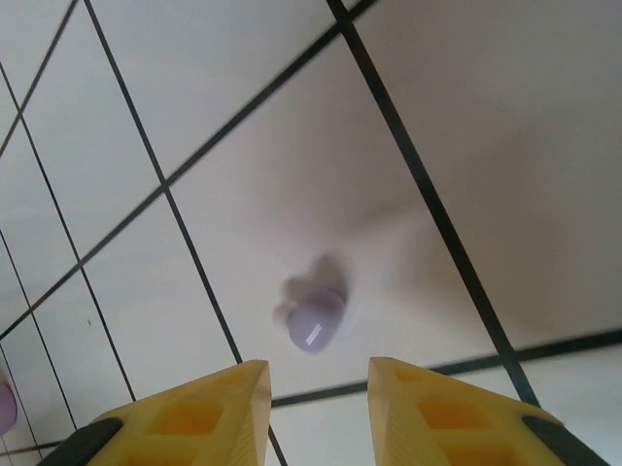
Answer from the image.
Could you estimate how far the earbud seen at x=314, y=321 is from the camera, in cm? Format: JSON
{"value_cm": 11.7}
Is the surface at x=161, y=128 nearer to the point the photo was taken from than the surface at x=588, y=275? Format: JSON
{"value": false}
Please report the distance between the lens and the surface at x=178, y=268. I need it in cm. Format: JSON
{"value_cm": 16.9}
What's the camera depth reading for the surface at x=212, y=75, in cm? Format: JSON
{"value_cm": 13.7}
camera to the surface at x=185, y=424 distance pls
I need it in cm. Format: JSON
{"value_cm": 7.0}
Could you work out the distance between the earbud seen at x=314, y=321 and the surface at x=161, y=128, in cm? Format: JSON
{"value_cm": 10.3}
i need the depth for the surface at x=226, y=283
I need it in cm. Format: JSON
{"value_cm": 15.3}
